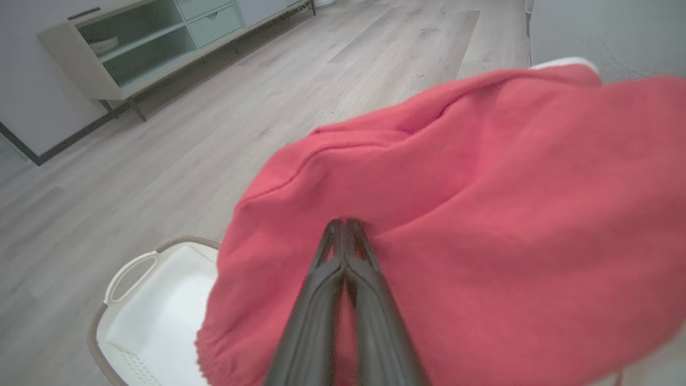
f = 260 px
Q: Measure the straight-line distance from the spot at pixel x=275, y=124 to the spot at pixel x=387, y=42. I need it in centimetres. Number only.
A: 95.6
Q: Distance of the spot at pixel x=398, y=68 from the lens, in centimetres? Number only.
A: 127.0
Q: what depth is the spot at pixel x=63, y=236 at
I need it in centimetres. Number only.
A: 84.9
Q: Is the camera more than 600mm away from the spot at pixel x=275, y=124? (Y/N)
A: Y
